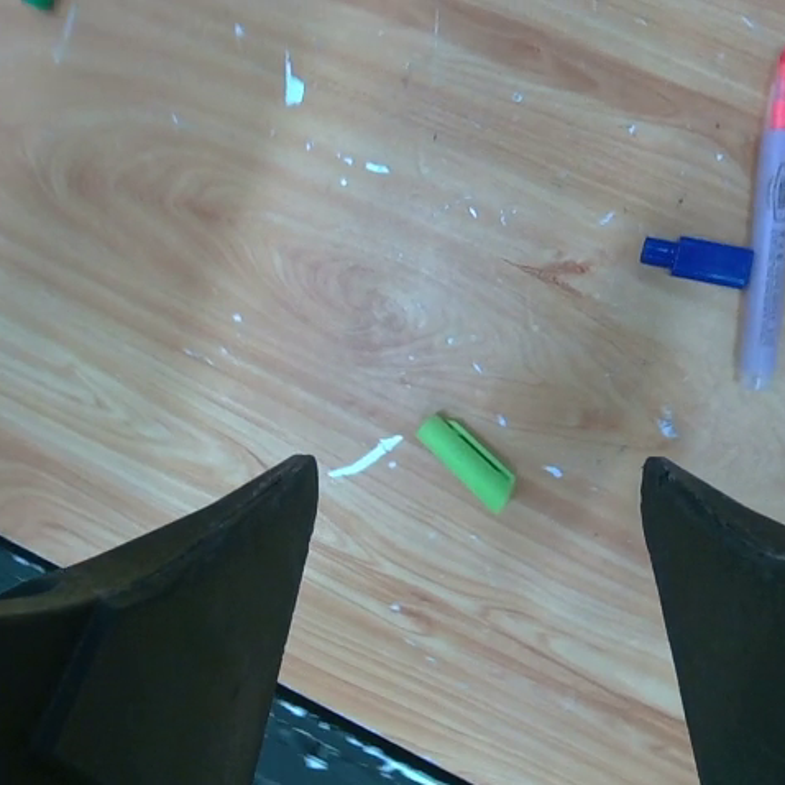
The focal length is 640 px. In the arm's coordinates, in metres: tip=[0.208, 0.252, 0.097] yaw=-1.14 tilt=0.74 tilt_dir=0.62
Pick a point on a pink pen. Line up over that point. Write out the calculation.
Pink pen: at (777, 156)
Going straight down, the gripper lands at: (504, 407)
Offset right in the image ≈ 0.085 m
Offset up in the image ≈ 0.082 m
Image right, in the arm's axes = (cos(yaw), sin(yaw)) = (cos(-1.14), sin(-1.14)) = (0.418, -0.909)
Image up, in the arm's axes = (-sin(yaw), cos(yaw)) = (0.909, 0.418)
Move = offset right × image right + offset up × image up = 0.085 × (0.418, -0.909) + 0.082 × (0.909, 0.418) = (0.110, -0.043) m
Goal = tip + move = (0.208, 0.252) + (0.110, -0.043) = (0.318, 0.209) m
Length of the move = √(0.110² + (-0.043)²) = 0.118 m
Lined up before the move (within 0.02 m)? 0.118 ≥ 0.02, so no
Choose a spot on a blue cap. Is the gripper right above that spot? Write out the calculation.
Blue cap: at (690, 258)
Going straight down, the gripper lands at: (504, 407)
Offset right in the image ≈ 0.060 m
Offset up in the image ≈ 0.052 m
Image right, in the arm's axes = (cos(yaw), sin(yaw)) = (cos(-1.14), sin(-1.14)) = (0.418, -0.909)
Image up, in the arm's axes = (-sin(yaw), cos(yaw)) = (0.909, 0.418)
Move = offset right × image right + offset up × image up = 0.060 × (0.418, -0.909) + 0.052 × (0.909, 0.418) = (0.072, -0.033) m
Goal = tip + move = (0.208, 0.252) + (0.072, -0.033) = (0.280, 0.219) m
Length of the move = √(0.072² + (-0.033)²) = 0.079 m
Lined up (within 0.02 m)? 0.079 ≥ 0.02, so no
